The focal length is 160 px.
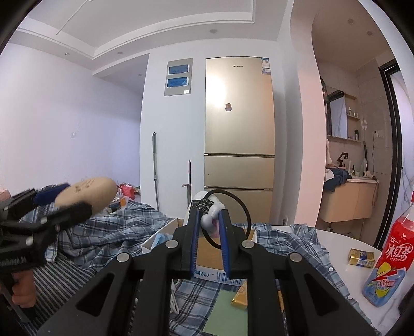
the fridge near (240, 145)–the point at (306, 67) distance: 99.0 cm
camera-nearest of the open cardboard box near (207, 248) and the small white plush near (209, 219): the small white plush
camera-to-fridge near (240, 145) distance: 112.1 cm
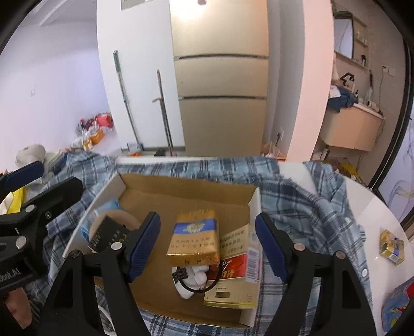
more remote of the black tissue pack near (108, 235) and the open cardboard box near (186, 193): the open cardboard box
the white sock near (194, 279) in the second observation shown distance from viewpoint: 14.0 cm
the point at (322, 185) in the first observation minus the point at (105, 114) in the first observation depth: -143.6 cm
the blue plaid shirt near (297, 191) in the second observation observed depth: 21.7 cm
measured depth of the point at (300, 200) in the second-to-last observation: 114.4 cm
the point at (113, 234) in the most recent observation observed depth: 15.1 cm
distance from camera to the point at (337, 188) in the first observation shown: 102.2 cm
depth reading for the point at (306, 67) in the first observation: 97.4 cm
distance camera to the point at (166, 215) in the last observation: 23.6 cm
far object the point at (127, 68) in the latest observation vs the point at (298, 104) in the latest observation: the point at (127, 68) in the latest observation
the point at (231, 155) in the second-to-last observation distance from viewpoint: 114.2 cm
